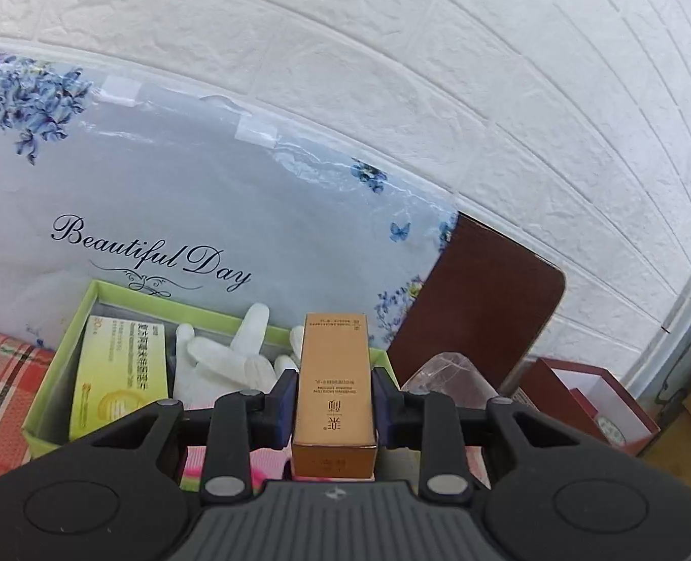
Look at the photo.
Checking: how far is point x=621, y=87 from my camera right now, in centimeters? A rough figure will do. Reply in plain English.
The z-distance from the camera to point x=621, y=87 is 31 centimeters.
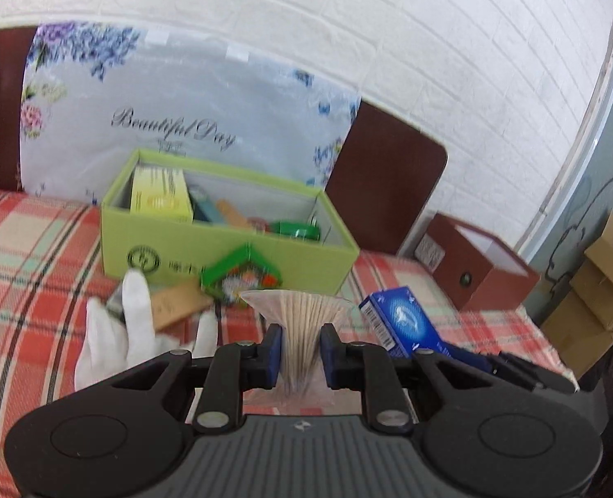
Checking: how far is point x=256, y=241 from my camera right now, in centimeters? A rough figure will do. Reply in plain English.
The z-distance from the camera to point x=256, y=241 is 29 centimeters.
